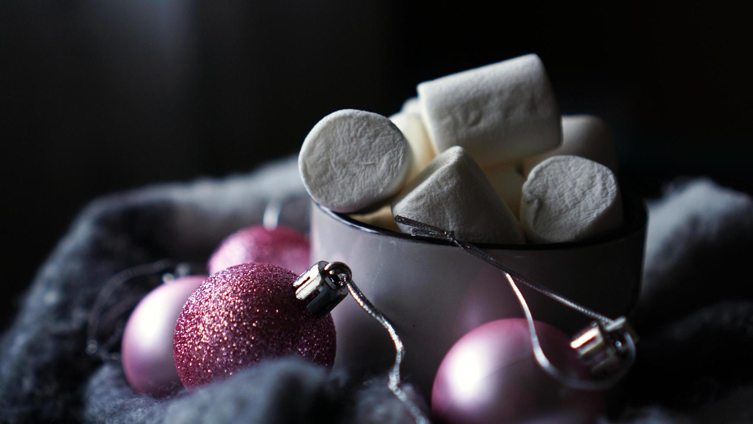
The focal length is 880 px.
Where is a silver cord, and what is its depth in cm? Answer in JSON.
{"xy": [523, 303], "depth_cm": 20.8}
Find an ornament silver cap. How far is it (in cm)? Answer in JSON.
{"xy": [323, 286], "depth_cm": 20.9}
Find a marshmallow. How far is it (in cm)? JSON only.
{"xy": [493, 110], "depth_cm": 24.3}
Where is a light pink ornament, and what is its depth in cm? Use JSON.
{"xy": [156, 337], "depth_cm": 23.3}
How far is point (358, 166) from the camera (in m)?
0.224
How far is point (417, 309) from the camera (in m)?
0.217
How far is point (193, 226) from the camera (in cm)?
31.5
